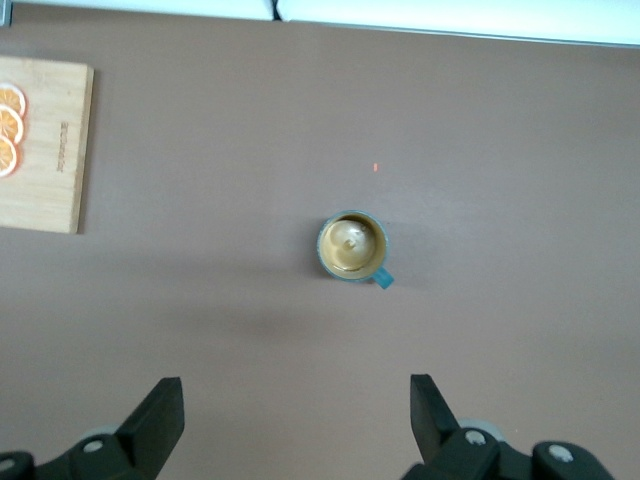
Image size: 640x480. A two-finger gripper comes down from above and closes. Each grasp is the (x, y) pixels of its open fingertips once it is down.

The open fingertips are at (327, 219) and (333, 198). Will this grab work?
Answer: No

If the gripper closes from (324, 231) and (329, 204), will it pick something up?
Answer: No

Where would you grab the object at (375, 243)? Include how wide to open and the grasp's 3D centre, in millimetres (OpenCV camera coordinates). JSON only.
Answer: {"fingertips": [[360, 246], [402, 248]], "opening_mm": 55, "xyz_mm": [78, 7, 512]}

